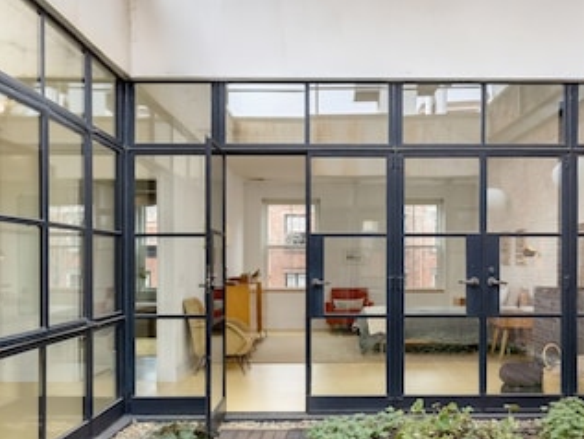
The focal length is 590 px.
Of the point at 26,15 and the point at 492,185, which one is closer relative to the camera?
the point at 26,15

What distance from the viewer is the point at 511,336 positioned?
4.84 meters

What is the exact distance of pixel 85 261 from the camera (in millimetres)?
4404

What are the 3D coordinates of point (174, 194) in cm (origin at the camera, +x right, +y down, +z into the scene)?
(-99, -20, 523)

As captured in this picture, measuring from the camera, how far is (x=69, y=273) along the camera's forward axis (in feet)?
13.7

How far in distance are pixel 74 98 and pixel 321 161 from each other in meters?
1.94

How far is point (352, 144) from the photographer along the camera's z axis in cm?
510

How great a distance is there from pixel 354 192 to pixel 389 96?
0.87 m

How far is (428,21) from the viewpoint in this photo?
5058 millimetres

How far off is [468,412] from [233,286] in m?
4.98

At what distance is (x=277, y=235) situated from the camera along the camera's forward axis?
1096 centimetres

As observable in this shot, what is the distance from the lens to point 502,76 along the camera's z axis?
16.3ft

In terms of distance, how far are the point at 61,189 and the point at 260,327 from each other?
6181 mm

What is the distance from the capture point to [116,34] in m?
4.92

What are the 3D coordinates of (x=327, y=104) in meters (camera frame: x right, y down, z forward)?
(0.31, -0.97, 5.15)

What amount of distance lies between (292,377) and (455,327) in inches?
91.8

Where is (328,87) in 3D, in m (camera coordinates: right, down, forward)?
(0.33, -1.11, 5.15)

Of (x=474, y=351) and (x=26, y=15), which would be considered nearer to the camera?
(x=26, y=15)

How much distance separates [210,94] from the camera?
17.2ft

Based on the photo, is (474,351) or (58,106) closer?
(58,106)

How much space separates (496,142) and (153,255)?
307cm
